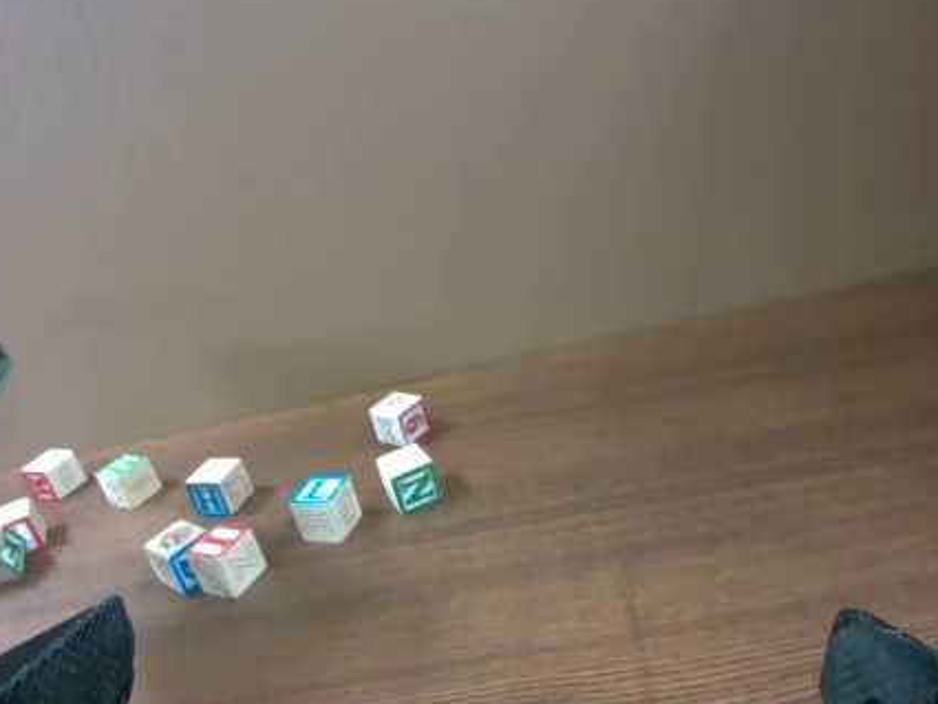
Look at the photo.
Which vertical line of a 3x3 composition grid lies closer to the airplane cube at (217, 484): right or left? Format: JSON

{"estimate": "left"}

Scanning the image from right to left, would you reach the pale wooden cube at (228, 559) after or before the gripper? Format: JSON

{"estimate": "after"}

